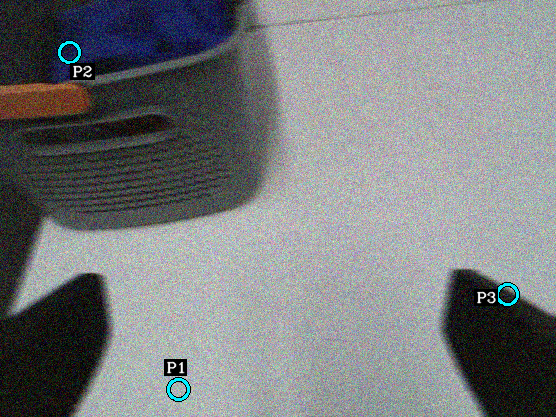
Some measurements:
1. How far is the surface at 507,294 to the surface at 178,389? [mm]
307mm
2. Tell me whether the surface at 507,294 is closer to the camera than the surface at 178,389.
yes
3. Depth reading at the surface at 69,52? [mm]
517mm
